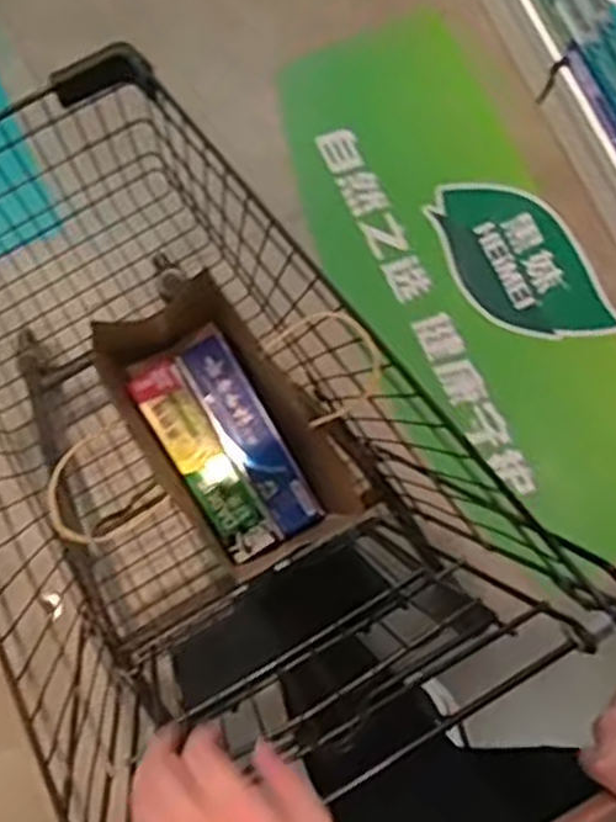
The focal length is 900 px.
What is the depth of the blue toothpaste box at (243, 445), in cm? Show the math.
Opposite edges: (194, 339), (302, 529)
Actual size ≈ 23.6 cm
Apparent size = √((302 - 194)² + (529 - 339)²) = 219 px
Depth = focal length · actual size / apparent size = 900 · 23.6 / 219 = 97.0 cm
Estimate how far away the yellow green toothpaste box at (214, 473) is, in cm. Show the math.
Opposite edges: (143, 364), (260, 553)
Actual size ≈ 23.4 cm
Apparent size = √((260 - 143)² + (553 - 364)²) = 222 px
Depth = focal length · actual size / apparent size = 900 · 23.4 / 222 = 94.9 cm
